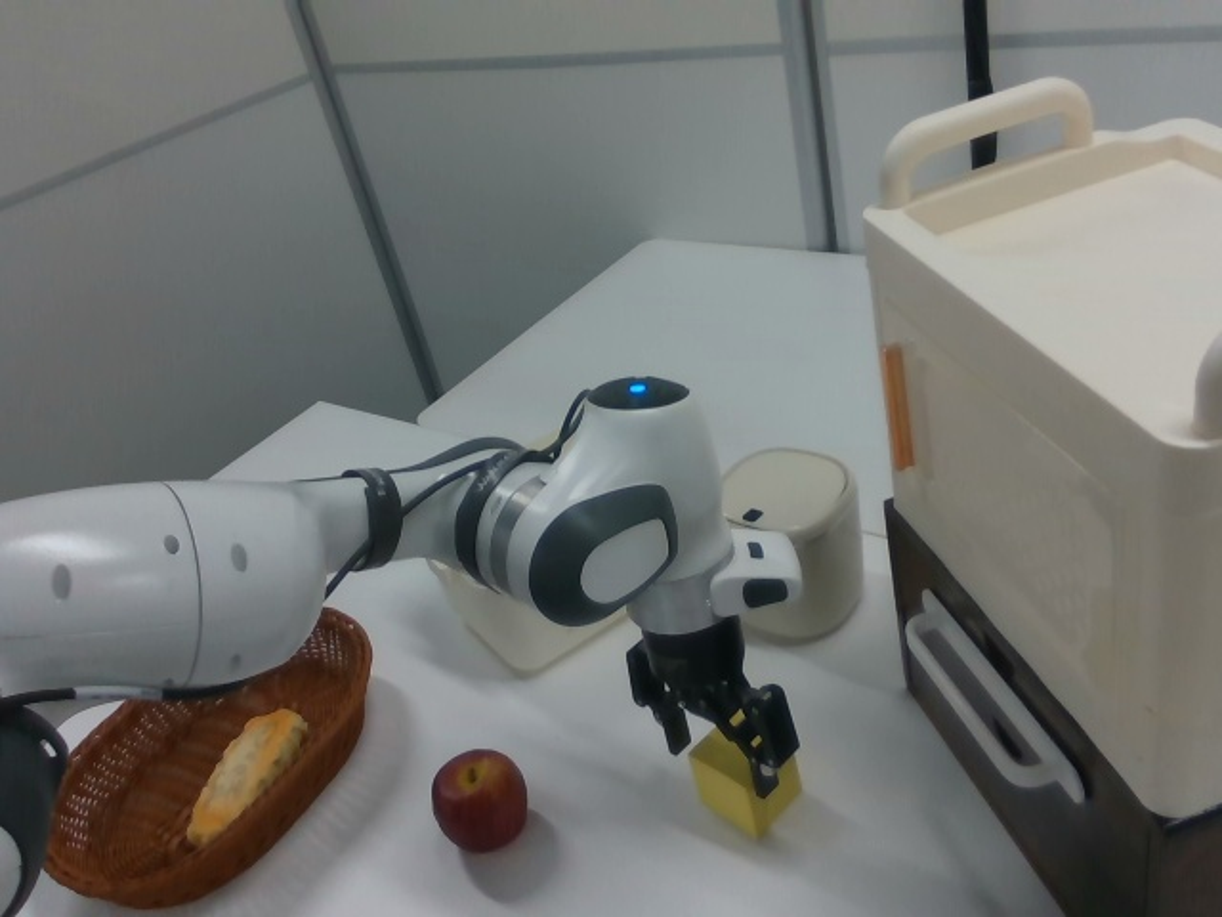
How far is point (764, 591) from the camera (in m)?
0.822
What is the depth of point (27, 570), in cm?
52.9
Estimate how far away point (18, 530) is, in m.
0.539
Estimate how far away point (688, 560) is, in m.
0.799
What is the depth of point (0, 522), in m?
0.541
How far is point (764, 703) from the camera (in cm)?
84.6
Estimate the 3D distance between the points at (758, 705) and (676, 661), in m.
0.067
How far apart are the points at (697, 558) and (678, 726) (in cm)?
22.1
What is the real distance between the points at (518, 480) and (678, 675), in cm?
20.3
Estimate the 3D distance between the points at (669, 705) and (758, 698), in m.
0.095
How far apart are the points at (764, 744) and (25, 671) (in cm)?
51.7
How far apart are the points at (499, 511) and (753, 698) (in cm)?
24.9
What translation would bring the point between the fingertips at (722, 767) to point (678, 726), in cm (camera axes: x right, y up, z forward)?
-3.4, 2.8, 2.1
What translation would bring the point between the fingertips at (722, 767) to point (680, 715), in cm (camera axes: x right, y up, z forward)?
-3.3, 3.7, 1.9
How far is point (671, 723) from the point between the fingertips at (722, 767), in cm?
5.4
